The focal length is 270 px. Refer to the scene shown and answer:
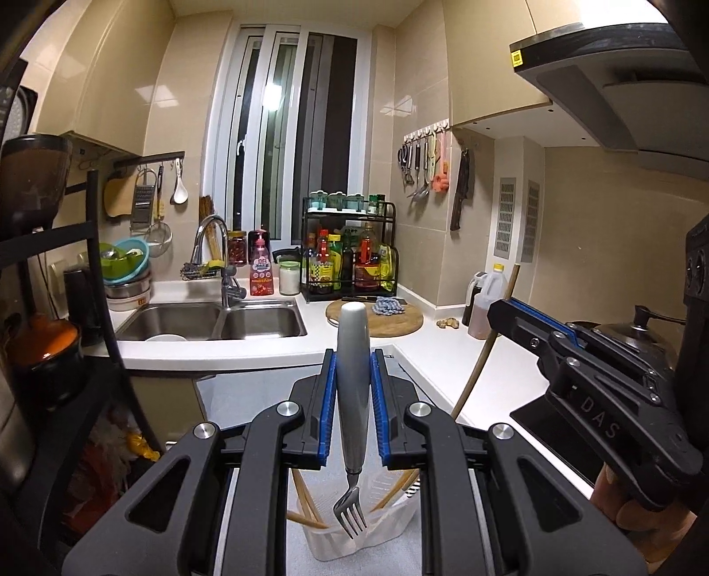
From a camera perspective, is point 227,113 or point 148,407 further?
point 227,113

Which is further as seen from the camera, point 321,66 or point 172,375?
point 321,66

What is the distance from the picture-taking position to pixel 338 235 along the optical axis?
113.1 centimetres

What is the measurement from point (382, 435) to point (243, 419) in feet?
1.781

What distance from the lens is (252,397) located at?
56.6 centimetres

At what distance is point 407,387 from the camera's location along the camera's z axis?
0.308 ft

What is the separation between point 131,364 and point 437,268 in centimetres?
102.4

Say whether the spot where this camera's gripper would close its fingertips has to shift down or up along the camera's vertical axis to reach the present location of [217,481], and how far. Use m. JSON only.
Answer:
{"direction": "down", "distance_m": 0.018}

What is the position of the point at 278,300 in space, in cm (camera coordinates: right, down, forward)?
(-31.8, 5.1, 110.0)

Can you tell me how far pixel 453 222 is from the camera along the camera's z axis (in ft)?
2.790

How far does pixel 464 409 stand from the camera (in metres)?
0.495

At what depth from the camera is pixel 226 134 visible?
103.9 cm

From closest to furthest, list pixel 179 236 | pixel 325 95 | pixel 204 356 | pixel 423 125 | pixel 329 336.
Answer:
pixel 204 356 < pixel 329 336 < pixel 423 125 < pixel 179 236 < pixel 325 95

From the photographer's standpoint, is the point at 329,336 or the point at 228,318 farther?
the point at 228,318

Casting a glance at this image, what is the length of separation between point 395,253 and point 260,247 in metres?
0.571

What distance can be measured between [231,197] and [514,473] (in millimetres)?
1339

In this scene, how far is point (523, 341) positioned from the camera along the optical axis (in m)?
0.115

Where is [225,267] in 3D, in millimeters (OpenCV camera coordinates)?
(-493, -80, 955)

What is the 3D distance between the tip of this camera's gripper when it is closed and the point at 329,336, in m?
0.688

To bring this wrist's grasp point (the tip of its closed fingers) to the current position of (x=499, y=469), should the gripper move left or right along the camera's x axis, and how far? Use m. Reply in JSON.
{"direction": "right", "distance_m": 0.037}

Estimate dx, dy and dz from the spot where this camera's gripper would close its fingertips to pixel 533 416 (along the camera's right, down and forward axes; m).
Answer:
(0.378, 0.237, 0.308)

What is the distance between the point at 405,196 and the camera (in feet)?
3.591

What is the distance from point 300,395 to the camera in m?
0.088

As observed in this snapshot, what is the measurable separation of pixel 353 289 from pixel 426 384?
0.626 metres

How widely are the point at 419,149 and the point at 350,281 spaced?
617mm

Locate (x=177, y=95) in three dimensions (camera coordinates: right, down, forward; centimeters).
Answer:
(-79.7, -86.9, 79.1)

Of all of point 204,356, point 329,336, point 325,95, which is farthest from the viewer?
point 325,95
